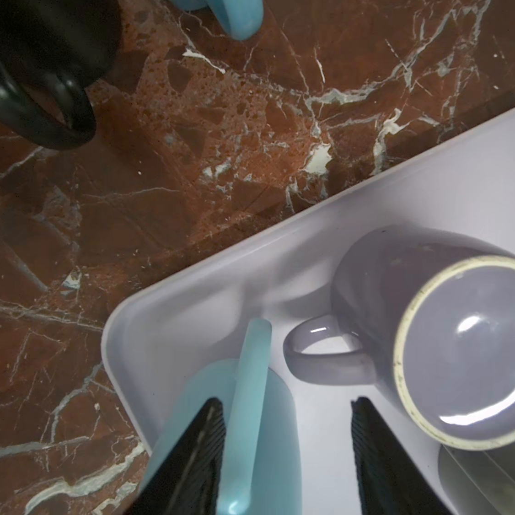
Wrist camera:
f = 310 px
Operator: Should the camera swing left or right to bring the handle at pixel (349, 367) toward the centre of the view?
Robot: right
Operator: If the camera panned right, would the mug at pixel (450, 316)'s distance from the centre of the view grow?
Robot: no
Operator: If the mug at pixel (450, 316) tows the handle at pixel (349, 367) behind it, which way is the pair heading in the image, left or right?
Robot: right
